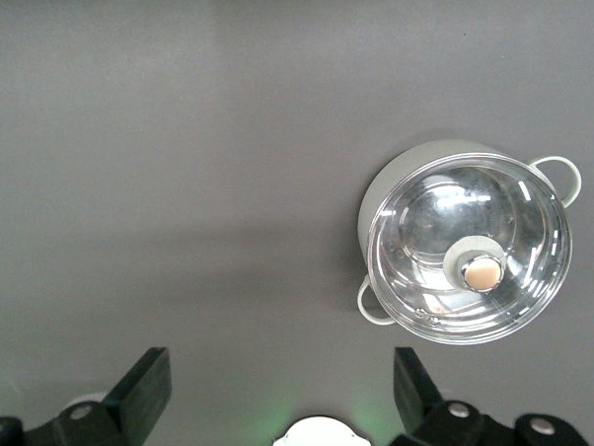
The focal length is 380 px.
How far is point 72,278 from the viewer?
2.218ft

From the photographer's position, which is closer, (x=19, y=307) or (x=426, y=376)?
(x=426, y=376)

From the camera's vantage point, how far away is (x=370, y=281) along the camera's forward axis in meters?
0.487

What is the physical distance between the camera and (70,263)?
0.667 meters

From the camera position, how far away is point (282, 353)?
687mm

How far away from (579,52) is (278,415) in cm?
76.3

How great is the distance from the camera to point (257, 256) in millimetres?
634

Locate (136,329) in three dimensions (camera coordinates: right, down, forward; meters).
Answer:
(-0.294, 0.194, 0.696)

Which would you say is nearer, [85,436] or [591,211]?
[85,436]

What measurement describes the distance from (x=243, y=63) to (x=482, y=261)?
16.16 inches

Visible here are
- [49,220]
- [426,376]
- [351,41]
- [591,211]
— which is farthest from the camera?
[49,220]

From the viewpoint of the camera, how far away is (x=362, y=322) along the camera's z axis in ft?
2.148

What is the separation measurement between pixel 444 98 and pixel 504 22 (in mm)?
118

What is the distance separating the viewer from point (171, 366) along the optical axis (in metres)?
0.715

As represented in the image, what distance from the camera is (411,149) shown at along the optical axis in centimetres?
54.4

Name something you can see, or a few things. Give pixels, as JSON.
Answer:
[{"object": "glass-lidded grey pot", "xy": [465, 245]}]

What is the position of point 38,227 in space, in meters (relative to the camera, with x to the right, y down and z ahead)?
(-0.441, 0.008, 0.650)

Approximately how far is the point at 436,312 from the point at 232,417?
0.479 metres
